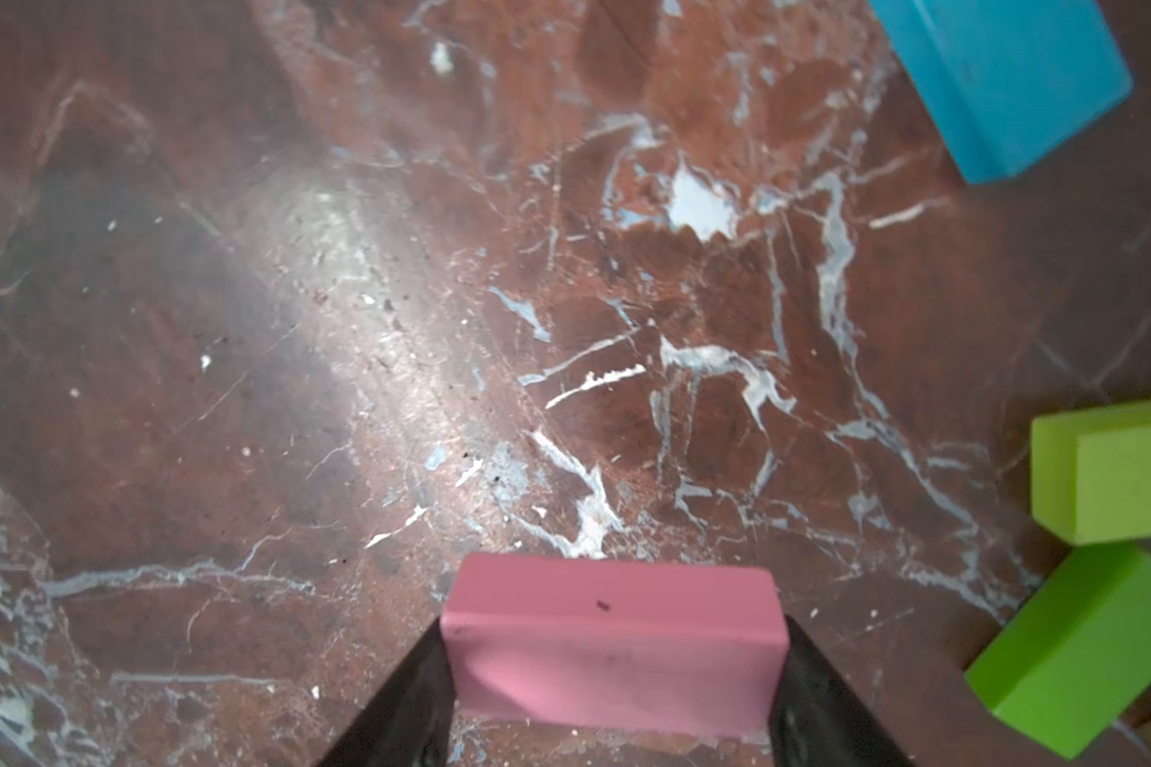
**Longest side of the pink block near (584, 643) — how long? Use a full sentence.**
Based on the photo, the length of the pink block near (584, 643) is estimated at 6.0 cm.

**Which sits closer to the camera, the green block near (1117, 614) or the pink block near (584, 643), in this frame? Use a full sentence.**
Of the green block near (1117, 614) and the pink block near (584, 643), the shallower in depth is the pink block.

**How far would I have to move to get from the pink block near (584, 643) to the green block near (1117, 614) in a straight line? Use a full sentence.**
As the crow flies, the pink block near (584, 643) to the green block near (1117, 614) is 15.5 cm.

